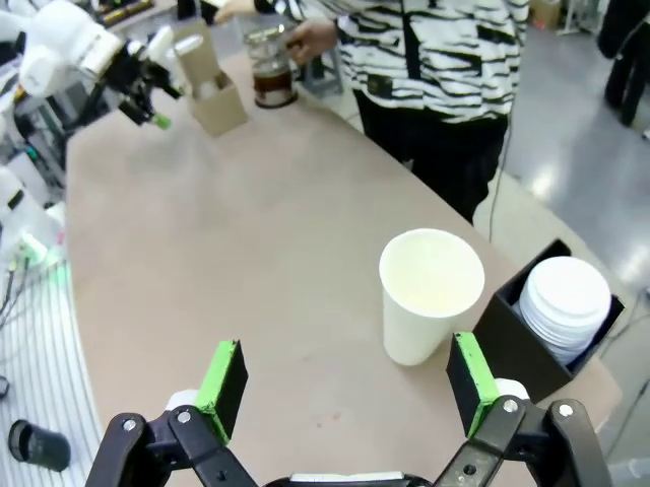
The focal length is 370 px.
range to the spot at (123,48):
484 mm
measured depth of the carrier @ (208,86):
726 mm
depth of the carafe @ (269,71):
702 mm
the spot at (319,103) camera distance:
750 mm
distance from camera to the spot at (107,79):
500 mm
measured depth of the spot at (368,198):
573 mm
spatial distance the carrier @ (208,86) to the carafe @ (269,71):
142 mm
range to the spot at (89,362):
451 mm
